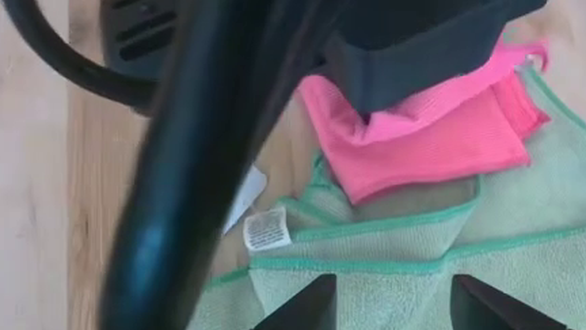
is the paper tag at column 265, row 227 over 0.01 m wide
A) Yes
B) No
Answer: A
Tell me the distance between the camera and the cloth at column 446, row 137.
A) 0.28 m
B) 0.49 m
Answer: A
